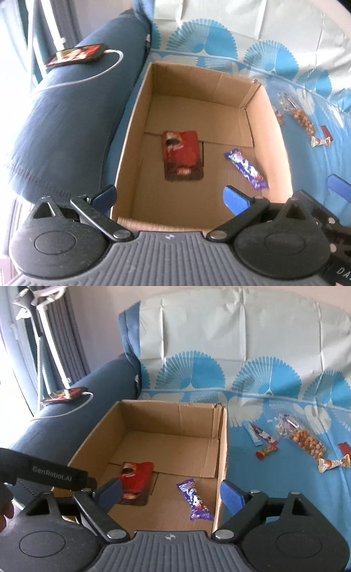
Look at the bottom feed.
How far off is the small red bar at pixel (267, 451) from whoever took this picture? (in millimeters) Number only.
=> 442
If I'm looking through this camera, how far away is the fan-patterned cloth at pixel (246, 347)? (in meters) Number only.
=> 0.585
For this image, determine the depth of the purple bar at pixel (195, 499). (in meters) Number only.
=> 0.309
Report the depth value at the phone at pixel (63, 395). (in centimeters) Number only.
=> 47.1
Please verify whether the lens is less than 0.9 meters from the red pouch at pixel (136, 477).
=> yes
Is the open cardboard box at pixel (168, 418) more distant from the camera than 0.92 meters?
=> no
